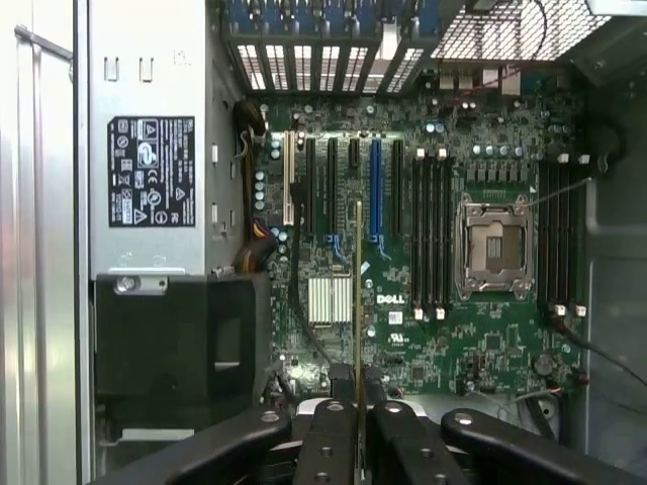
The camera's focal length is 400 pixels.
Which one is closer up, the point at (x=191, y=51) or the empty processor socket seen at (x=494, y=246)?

The point at (x=191, y=51), by the look of it.

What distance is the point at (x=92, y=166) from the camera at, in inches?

It's roughly 9.0 inches from the lens.

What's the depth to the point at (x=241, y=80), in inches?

Estimated at 13.3 inches.

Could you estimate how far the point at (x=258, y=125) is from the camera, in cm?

The depth is 31.7 centimetres.

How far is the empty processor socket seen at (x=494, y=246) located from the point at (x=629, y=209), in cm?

Around 11.3 centimetres.

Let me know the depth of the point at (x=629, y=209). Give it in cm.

34.1 centimetres or so.

